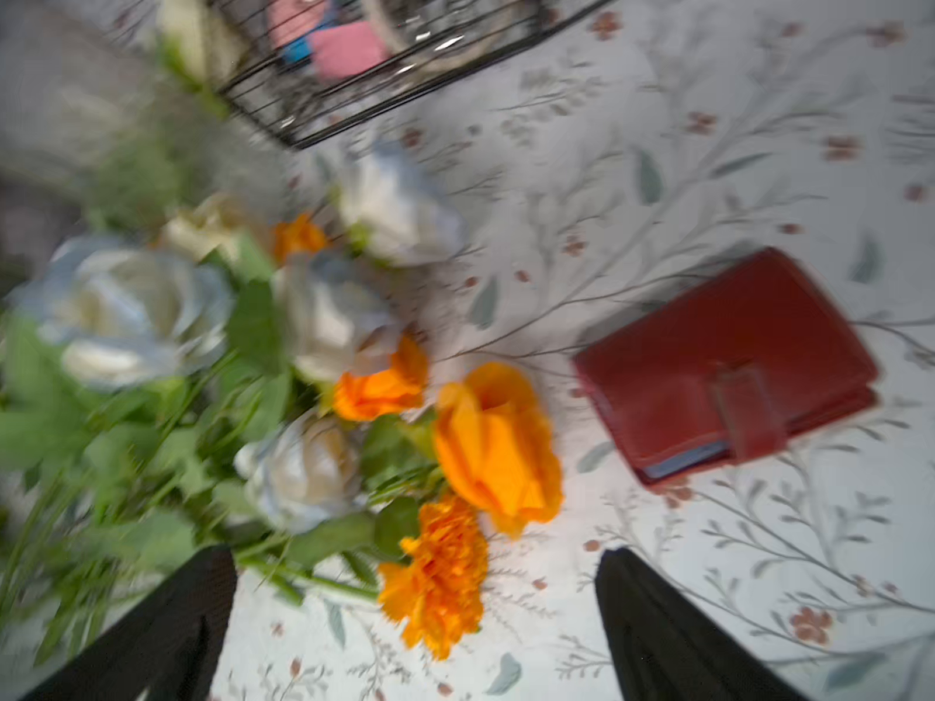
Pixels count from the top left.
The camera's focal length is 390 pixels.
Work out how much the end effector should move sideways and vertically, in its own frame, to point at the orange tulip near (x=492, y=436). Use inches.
right by 1.3 in, then down by 1.2 in

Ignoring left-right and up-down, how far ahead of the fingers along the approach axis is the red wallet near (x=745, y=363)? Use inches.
3.9 in

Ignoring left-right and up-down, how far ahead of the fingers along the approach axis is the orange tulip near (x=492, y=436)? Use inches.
3.2 in

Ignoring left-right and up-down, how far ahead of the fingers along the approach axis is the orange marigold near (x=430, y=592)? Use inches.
2.5 in

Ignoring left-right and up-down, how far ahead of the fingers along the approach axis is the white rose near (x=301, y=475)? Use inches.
3.6 in

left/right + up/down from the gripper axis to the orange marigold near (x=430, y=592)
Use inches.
right by 0.2 in, then down by 4.2 in

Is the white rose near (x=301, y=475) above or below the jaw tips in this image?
above

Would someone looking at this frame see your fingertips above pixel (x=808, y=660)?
yes

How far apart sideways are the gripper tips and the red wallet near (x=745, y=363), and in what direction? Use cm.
right by 15.1 cm

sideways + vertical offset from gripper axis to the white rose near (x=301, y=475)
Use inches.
left by 2.5 in, then down by 2.4 in

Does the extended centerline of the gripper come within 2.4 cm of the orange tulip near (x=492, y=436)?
no

